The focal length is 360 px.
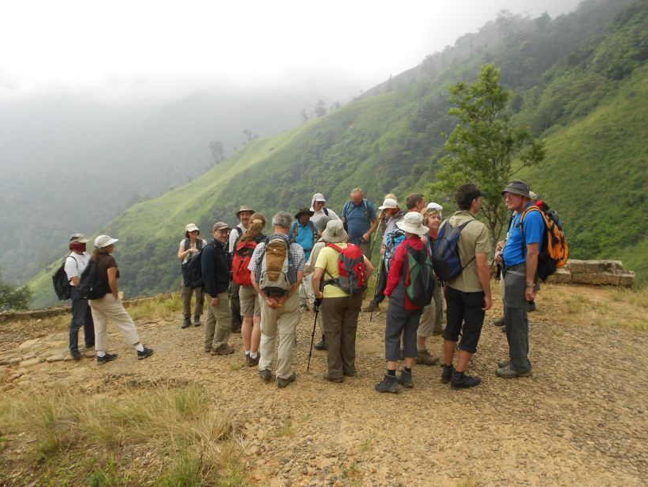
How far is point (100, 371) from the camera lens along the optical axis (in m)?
5.06

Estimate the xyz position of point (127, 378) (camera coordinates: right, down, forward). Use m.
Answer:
(-2.56, 1.77, 4.70)

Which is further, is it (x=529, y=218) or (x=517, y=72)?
(x=517, y=72)

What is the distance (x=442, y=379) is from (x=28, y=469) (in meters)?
4.04

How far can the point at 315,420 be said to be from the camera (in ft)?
10.9

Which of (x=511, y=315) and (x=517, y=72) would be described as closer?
(x=511, y=315)

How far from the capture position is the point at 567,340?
5.03 metres

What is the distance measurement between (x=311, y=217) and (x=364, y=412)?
338 cm

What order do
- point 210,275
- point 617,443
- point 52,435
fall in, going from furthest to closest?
point 210,275 → point 52,435 → point 617,443

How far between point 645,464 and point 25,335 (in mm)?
9699

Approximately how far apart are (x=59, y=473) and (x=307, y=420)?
215 centimetres

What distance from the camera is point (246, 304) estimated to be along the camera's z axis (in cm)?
459

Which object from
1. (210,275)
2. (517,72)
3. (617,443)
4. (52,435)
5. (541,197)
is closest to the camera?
(617,443)

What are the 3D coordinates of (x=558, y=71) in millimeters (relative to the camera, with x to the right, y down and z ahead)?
(39667, -29072, 60643)

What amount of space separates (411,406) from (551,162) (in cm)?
4096

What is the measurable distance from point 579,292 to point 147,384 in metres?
8.40

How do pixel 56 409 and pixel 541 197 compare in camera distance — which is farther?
pixel 541 197

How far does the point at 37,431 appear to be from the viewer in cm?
355

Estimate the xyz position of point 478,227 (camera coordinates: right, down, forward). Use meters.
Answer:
(1.50, -0.15, 3.48)

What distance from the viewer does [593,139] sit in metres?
35.4

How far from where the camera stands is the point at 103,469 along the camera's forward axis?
300 centimetres

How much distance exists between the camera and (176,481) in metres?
2.62

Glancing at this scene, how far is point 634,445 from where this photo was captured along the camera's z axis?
2.82 m
